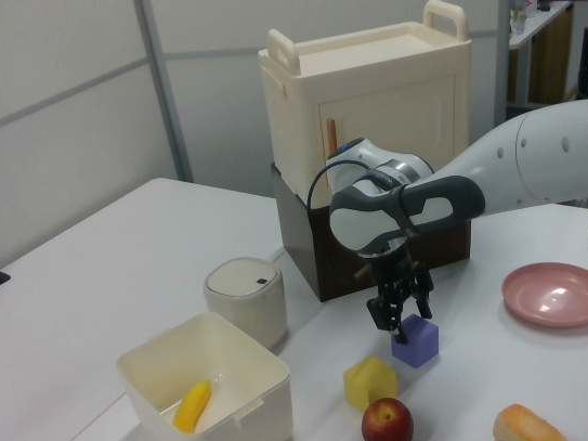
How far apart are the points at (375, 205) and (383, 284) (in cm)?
24.5
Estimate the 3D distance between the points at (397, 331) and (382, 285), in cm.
8.8
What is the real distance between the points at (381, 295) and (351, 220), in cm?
23.3
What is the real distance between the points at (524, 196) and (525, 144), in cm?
6.4
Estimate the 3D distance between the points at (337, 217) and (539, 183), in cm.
28.7
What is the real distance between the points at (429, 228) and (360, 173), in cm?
20.1
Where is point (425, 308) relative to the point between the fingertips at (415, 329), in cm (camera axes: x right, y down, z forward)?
1.8, -3.7, 0.9
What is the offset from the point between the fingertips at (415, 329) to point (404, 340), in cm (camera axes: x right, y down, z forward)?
-2.2, 1.5, -3.5
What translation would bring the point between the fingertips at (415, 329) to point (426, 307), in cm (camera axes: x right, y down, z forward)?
2.0, -3.9, 0.5
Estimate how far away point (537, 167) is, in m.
0.72
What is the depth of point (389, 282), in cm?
107.2
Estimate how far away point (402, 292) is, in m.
1.09
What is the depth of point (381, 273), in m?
1.07
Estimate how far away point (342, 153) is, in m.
0.98
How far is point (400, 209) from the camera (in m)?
0.84
